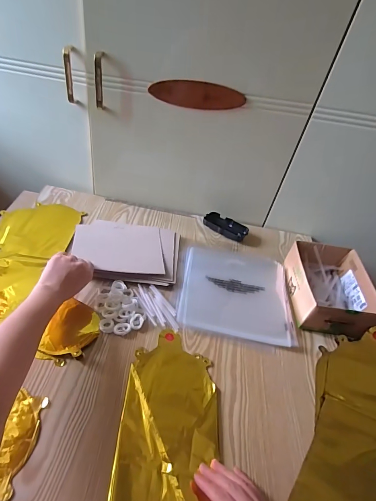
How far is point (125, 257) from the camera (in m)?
0.64
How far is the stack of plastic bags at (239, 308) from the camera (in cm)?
60.3
